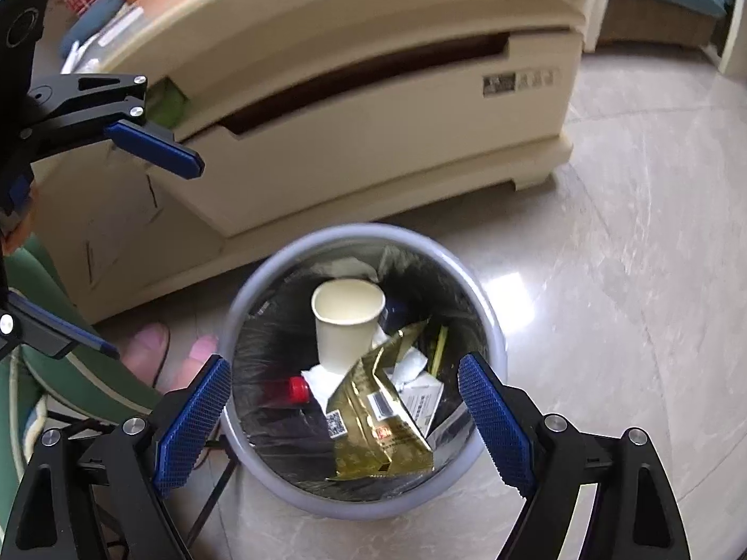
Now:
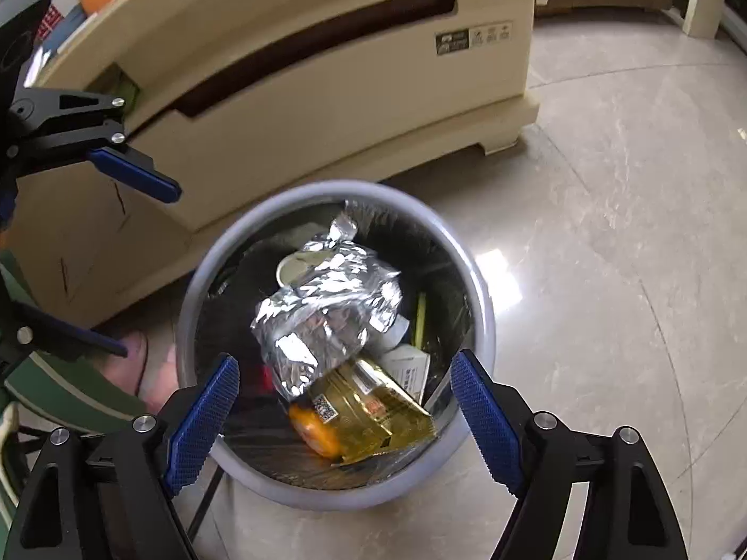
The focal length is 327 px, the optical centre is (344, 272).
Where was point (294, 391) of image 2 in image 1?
moved
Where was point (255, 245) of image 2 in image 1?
[296, 273]
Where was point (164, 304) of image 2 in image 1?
[189, 300]
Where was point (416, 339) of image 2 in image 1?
[432, 369]
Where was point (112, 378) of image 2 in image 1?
[133, 368]
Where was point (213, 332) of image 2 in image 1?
[249, 348]
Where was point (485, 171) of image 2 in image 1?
[513, 206]
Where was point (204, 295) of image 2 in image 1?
[245, 315]
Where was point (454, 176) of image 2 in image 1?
[483, 207]
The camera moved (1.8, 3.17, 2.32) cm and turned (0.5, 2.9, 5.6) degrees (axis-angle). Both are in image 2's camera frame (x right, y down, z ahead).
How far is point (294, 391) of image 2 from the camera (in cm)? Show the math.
Match in image 1: it moved, so can't triangulate
Depth ~ 21.8 cm
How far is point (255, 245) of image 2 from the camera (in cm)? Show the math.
Match in image 1: (296, 273)
Lens distortion: small
Corrected for the turn = (296, 273) rotated by (-0.5, -2.9, -5.6) degrees = (279, 281)
Parallax in y = 281 - 245 = 36 px
Pixels from centre = 281 - 272 = 9 px
Depth = (focal length * move down - pixels from centre * move ahead) / parallax = (327 * 3.17 - 9 * 2.32) / 36 = (1036.59 - 20.88) / 36 = 1015.71 / 36 = 28.2 cm
